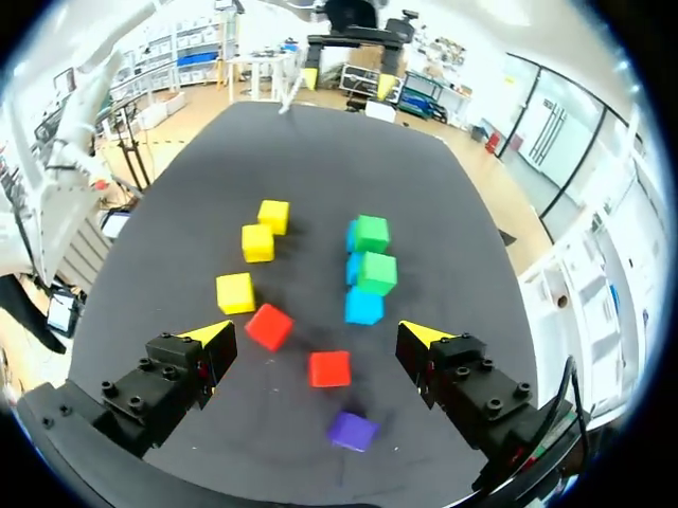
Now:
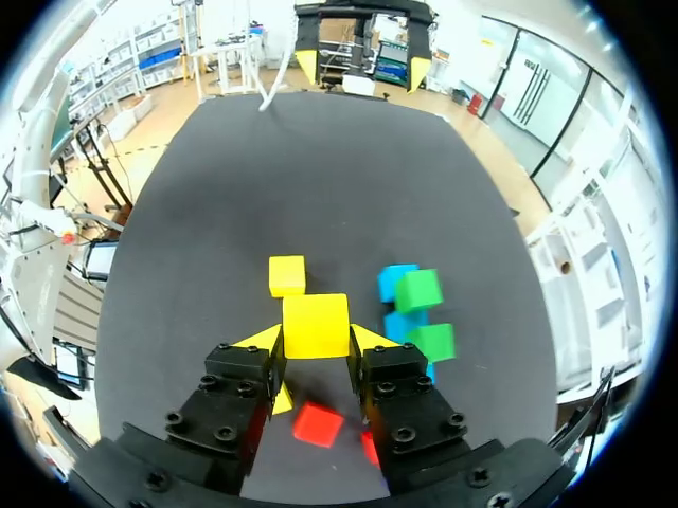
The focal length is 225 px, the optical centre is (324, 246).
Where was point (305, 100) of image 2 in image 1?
[321, 113]
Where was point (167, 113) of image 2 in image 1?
[198, 113]
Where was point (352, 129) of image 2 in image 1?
[351, 139]
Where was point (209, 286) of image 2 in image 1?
[212, 223]
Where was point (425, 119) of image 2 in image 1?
[422, 139]
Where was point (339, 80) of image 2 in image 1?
[363, 106]
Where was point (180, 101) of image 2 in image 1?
[211, 103]
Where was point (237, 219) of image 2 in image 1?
[245, 185]
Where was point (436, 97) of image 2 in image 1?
[456, 133]
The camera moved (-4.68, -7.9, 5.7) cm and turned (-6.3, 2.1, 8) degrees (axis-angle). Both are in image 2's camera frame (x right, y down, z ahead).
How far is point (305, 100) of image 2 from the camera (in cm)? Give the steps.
Same point in image 1: (321, 113)
Lens distortion: too large to triangulate
Depth: about 44.0 cm
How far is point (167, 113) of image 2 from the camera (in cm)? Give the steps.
Same point in image 1: (198, 113)
Lens distortion: too large to triangulate
Depth: about 186.7 cm
